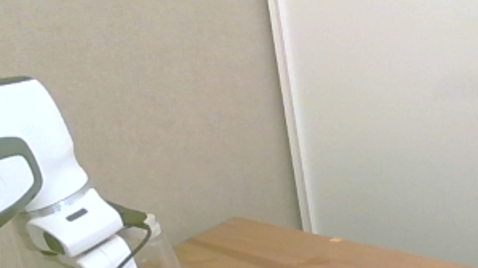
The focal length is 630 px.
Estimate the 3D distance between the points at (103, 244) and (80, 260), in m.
0.026
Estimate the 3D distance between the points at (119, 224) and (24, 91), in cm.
16.1
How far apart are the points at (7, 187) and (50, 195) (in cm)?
6.6
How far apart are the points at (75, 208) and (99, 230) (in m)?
0.044
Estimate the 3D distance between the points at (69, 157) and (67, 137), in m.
0.020
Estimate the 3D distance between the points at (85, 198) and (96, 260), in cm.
7.6
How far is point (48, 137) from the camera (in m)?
0.631
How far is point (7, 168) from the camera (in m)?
0.574
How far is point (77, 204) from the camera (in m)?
0.656
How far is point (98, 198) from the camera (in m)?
0.670
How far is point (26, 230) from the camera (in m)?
0.648
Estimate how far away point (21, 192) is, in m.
0.586
